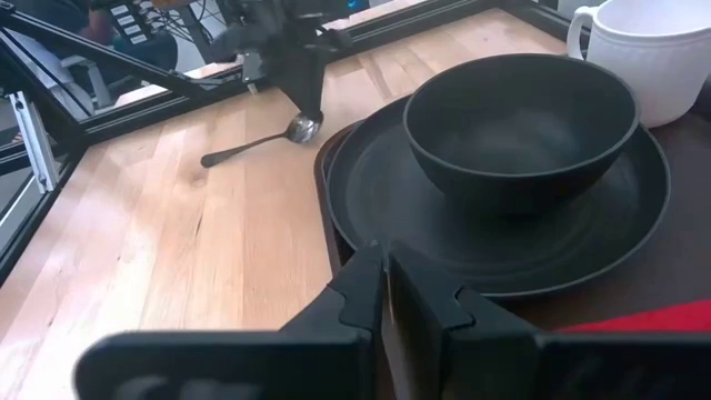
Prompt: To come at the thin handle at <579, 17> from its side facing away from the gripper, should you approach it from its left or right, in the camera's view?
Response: right

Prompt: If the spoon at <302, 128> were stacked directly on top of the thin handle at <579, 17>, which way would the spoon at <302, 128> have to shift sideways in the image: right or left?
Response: right

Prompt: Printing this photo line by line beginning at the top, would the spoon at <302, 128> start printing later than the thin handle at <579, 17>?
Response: yes

